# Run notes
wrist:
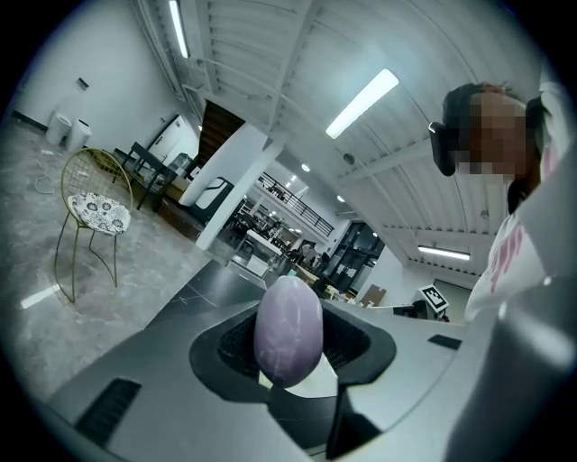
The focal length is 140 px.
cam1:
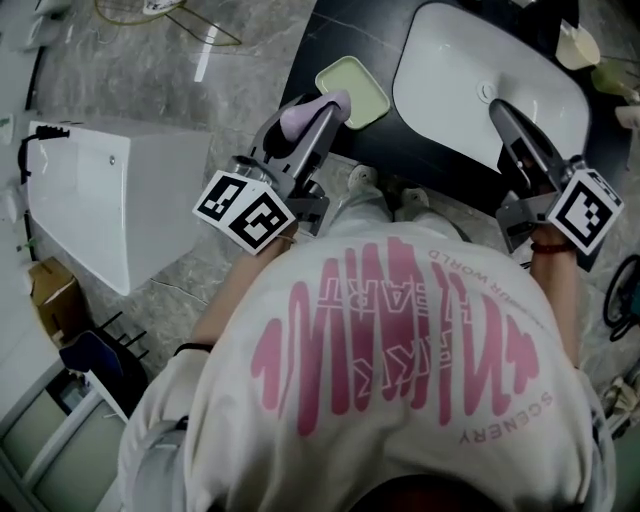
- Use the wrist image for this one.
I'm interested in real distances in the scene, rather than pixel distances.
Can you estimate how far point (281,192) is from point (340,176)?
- About 287 centimetres.
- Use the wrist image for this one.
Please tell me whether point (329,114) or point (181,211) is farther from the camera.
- Point (181,211).
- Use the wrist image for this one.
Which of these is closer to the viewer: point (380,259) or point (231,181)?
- Point (231,181).
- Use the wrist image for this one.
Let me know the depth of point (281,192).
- About 519 centimetres.
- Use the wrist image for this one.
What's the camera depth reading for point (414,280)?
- About 323 centimetres.
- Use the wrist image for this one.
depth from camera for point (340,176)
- About 273 centimetres.
